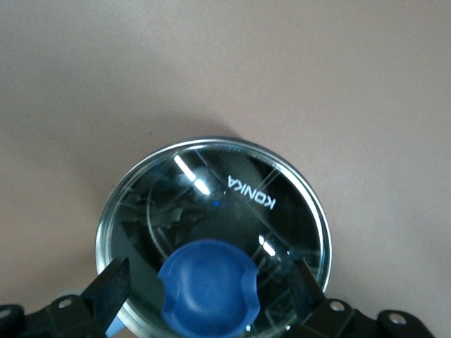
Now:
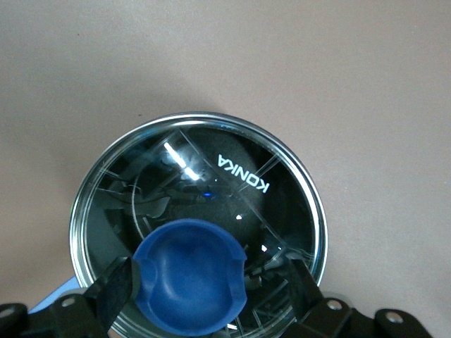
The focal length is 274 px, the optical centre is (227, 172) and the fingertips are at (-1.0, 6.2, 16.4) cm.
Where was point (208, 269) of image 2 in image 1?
[224, 283]
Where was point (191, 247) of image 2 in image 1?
[208, 264]
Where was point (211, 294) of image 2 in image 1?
[228, 304]
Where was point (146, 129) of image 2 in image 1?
[160, 154]
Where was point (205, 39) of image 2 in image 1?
[208, 59]
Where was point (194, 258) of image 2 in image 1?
[211, 273]
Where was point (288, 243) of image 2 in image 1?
[295, 247]
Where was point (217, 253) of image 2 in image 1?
[232, 268]
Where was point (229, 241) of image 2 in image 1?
[242, 257]
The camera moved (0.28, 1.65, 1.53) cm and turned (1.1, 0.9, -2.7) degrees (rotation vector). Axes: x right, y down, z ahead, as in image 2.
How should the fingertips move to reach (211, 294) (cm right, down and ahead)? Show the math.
Match in image 1: (228, 304)
Lens distortion: small
Without the rotation = (228, 304) rotated by (-1.1, -0.9, 2.7) degrees = (217, 310)
Shift in y = 310 − 294 = 16 px
Pixels from centre = 310 − 172 = 138 px
Depth = (focal length × move down − pixels from centre × move ahead) ÷ shift = (274 × 1.65 − 138 × 1.53) ÷ 16 = (452.1 − 211.14) ÷ 16 = 240.96 ÷ 16 = 15.1 cm
Right of the camera = (x − centre x) × depth ÷ focal length = (211 − 227) × 15.1 ÷ 274 = -0.9 cm
Down from the camera = (y − centre y) × depth ÷ focal length = (294 − 172) × 15.1 ÷ 274 = 6.7 cm
Offset = (right, down, depth) − fingertips = (-0.9, 6.7, 15.1) − (-1.0, 6.2, 16.4) = (0.1, 0.5, -1.3) cm
Is that point where the fingertips would close? yes
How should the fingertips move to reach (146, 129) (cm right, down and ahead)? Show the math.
Match in image 1: (160, 154)
Lens distortion: small
Without the rotation = (160, 154) rotated by (-1.1, -0.9, 2.7) degrees = (156, 156)
Shift in y = 156 − 129 = 27 px
Pixels from centre = 156 − 172 = -16 px
Depth = (focal length × move down − pixels from centre × move ahead) ÷ shift = (274 × 1.65 − (-16) × 1.53) ÷ 27 = (452.1 − (-24.48)) ÷ 27 = 476.58 ÷ 27 = 17.7 cm
Right of the camera = (x − centre x) × depth ÷ focal length = (146 − 227) × 17.7 ÷ 274 = -5.2 cm
Down from the camera = (y − centre y) × depth ÷ focal length = (129 − 172) × 17.7 ÷ 274 = -2.8 cm
Offset = (right, down, depth) − fingertips = (-5.2, -2.8, 17.7) − (-1.0, 6.2, 16.4) = (-4.2, -9.0, 1.3) cm
Is that point where the fingertips would close? no
